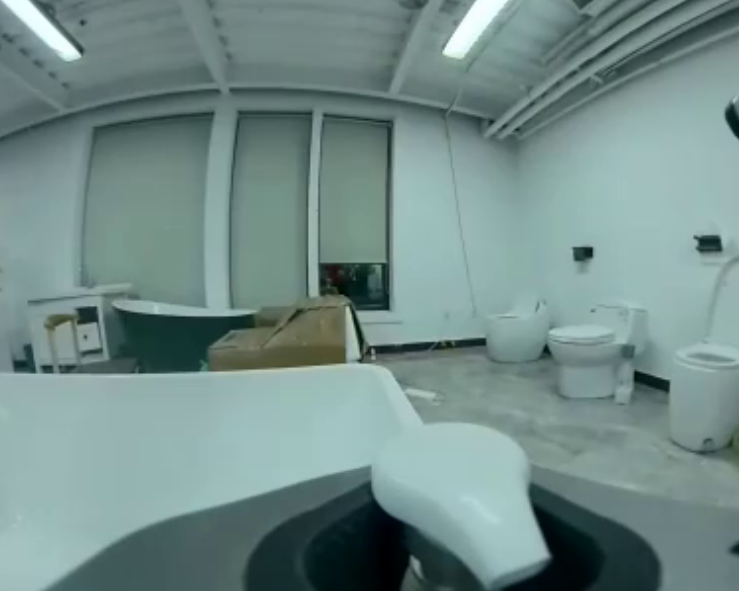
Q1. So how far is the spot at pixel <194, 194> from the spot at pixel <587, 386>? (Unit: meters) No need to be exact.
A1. 4.0 metres.

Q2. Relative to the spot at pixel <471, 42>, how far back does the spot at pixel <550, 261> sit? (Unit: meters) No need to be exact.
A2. 1.0 metres.

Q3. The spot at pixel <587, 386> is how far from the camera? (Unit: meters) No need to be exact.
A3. 1.6 metres.

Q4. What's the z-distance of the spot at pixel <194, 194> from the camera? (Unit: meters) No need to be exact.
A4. 3.0 metres.

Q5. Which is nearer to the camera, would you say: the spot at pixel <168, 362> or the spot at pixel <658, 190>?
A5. The spot at pixel <658, 190>.

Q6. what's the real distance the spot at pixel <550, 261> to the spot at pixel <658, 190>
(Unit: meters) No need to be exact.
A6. 1.4 metres.

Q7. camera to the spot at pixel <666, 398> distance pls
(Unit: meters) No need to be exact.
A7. 1.4 metres.

